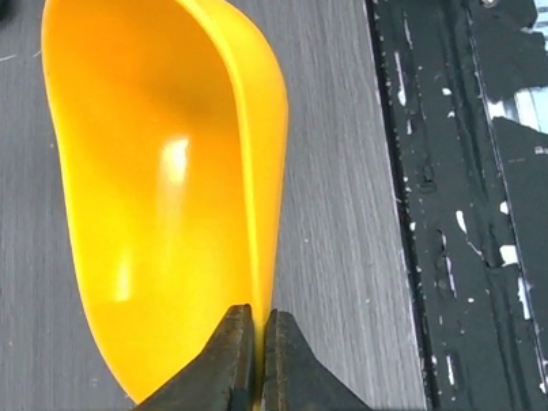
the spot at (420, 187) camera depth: 37.1 cm
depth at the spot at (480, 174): 37.0 cm
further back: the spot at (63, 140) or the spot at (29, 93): The spot at (29, 93)
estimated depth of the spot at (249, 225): 13.0 cm
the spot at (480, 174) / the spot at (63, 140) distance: 28.2 cm
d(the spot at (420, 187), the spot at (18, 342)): 27.2 cm
